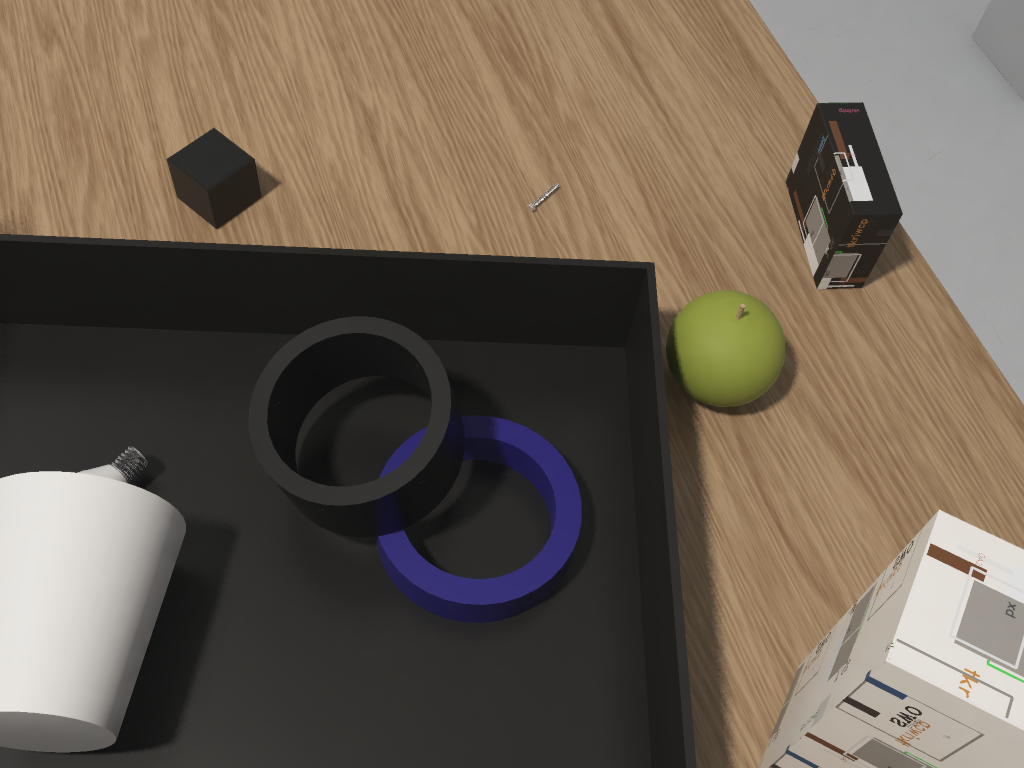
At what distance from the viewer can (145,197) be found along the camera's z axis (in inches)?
26.14

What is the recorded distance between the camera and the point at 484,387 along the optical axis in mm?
606

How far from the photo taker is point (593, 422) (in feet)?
1.97

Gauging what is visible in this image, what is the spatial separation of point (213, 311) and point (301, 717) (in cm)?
22.0

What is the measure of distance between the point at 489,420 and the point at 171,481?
0.537 feet

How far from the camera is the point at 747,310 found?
0.58 meters

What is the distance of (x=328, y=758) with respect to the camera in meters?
0.50

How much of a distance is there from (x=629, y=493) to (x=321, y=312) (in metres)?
0.19

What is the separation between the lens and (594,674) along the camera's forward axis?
526 mm

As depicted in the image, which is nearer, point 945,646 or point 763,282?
point 945,646

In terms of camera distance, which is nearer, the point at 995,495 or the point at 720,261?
the point at 995,495

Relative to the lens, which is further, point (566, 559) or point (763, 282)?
point (763, 282)

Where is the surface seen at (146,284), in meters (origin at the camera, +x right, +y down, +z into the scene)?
(-0.189, -0.051, 0.577)

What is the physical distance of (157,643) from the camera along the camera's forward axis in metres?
0.52

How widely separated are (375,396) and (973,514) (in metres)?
0.32

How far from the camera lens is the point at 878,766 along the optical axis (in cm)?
42.6

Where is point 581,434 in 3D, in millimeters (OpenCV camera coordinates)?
(37, 27, 594)

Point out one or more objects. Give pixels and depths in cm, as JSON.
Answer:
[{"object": "block", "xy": [214, 177], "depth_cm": 63.0}, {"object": "box", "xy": [842, 196], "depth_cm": 61.7}]
